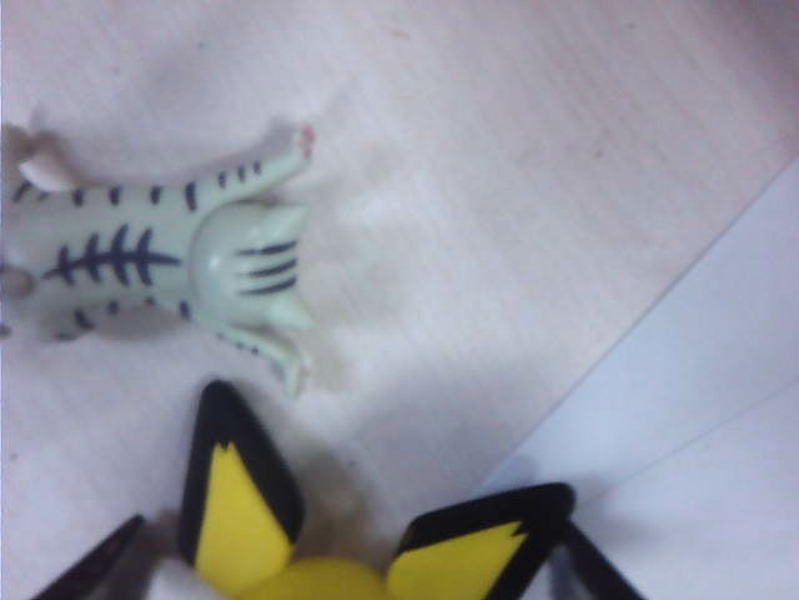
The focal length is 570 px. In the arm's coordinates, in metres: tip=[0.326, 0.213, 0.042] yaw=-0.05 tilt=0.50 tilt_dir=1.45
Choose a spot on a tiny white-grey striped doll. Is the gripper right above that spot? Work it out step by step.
Tiny white-grey striped doll: pixel (162, 250)
Spot straight below the gripper: (356, 499)
Offset right in the image: about -0.028 m
Offset up in the image: about 0.044 m
Image right, in the arm's axes = (cos(yaw), sin(yaw)) = (cos(-0.05), sin(-0.05)) = (0.999, -0.050)
Image up, in the arm's axes = (-sin(yaw), cos(yaw)) = (0.050, 0.999)
Move = offset right * image right + offset up * image up = -0.028 * (0.999, -0.050) + 0.044 * (0.050, 0.999) = (-0.026, 0.045) m
Target = tip + move = (0.326, 0.213) + (-0.026, 0.045) = (0.300, 0.258) m
Distance to move = sqrt((-0.026)^2 + 0.045^2) = 0.052 m
Lined up (within 0.02 m)? 0.052 >= 0.02, so no
